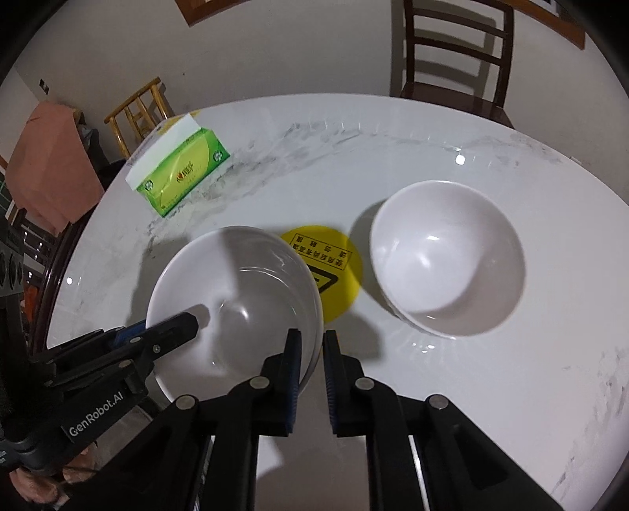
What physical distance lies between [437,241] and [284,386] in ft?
0.61

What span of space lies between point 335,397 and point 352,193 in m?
0.21

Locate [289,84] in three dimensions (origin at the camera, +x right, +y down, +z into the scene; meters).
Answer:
(-0.090, -0.791, 0.790)

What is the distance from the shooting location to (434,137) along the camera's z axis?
25.0 centimetres

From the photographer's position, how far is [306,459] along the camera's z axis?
0.502 feet

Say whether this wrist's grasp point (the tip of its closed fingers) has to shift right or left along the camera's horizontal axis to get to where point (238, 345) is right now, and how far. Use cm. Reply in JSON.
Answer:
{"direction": "left", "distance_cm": 5.5}

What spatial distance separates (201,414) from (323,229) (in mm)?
194

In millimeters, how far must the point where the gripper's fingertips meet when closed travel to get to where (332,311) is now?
71

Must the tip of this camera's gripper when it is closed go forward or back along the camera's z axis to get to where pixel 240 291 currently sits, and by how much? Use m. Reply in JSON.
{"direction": "forward", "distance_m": 0.045}

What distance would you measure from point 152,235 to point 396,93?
0.95m

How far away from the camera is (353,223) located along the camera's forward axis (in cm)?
22.6

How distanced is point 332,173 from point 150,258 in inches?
10.25

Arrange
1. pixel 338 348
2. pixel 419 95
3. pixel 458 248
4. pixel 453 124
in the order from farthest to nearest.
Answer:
pixel 419 95 → pixel 453 124 → pixel 458 248 → pixel 338 348

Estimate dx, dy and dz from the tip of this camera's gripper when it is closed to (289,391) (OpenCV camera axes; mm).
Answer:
(-8, 4, -54)

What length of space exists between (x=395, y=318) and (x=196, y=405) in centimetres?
16.0

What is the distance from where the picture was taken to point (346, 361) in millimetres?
94

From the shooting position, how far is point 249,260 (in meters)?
0.16

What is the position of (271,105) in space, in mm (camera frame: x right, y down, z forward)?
(-70, -300, 358)

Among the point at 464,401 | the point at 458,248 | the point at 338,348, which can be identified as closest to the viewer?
the point at 338,348

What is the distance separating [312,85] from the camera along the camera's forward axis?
778 mm

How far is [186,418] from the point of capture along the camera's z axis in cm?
5.6

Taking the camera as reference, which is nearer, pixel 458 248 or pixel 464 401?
pixel 464 401

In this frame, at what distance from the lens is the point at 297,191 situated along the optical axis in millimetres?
257

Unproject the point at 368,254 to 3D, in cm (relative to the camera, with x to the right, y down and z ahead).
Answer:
(5.1, -1.6, 21.0)

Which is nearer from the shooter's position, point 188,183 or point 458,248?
point 458,248

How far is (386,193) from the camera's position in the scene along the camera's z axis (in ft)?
0.76

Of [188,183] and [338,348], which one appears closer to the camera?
[338,348]
